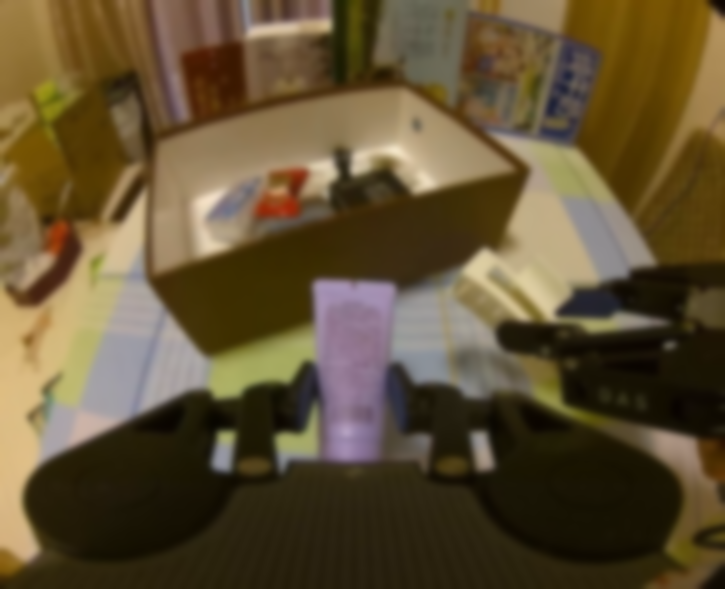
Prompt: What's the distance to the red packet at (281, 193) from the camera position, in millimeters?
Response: 351mm

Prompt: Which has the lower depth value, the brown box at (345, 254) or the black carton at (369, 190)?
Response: the brown box

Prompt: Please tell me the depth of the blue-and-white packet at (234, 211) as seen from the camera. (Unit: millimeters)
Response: 341mm

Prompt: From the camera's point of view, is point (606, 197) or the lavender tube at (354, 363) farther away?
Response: point (606, 197)

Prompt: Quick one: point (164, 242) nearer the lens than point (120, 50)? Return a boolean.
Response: true

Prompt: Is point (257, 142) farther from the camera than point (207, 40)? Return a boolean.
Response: false

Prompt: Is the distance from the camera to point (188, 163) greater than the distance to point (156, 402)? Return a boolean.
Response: true

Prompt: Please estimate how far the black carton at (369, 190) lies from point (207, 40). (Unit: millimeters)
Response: 1330mm

